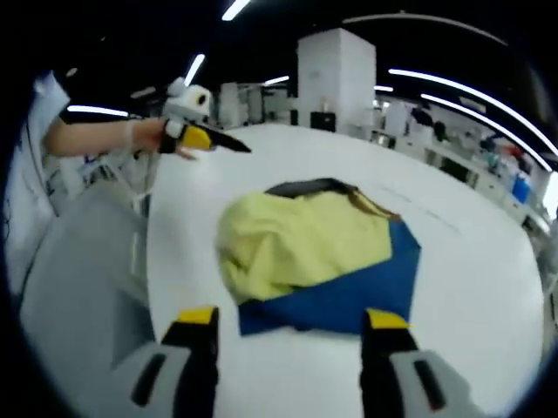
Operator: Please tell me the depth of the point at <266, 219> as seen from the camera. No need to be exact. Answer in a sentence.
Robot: The depth of the point at <266, 219> is 0.22 m.
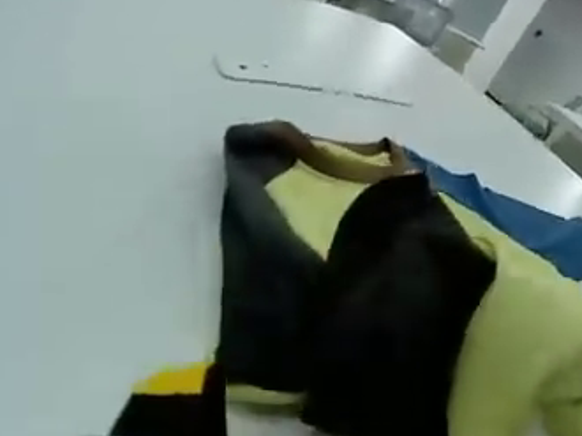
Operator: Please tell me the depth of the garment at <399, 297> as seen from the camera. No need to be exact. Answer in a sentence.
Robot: The depth of the garment at <399, 297> is 0.16 m.
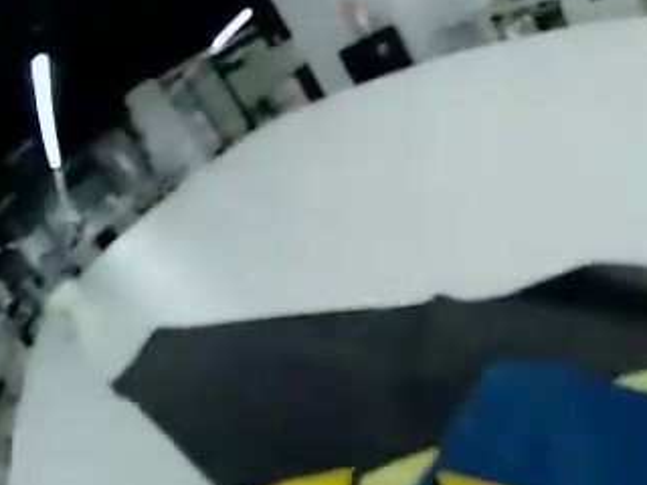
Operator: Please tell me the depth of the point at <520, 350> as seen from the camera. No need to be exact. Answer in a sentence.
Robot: The depth of the point at <520, 350> is 0.16 m.
